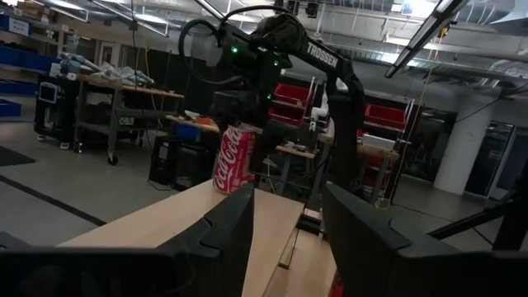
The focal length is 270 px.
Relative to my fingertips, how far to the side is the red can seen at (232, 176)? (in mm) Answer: 70 millimetres to the left
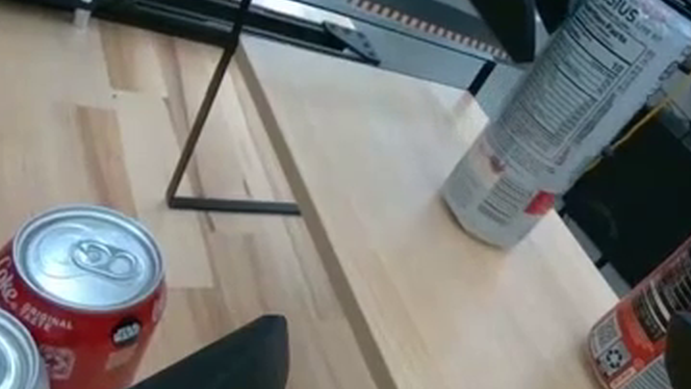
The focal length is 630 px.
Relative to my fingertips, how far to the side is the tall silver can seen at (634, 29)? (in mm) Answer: 79 millimetres to the right
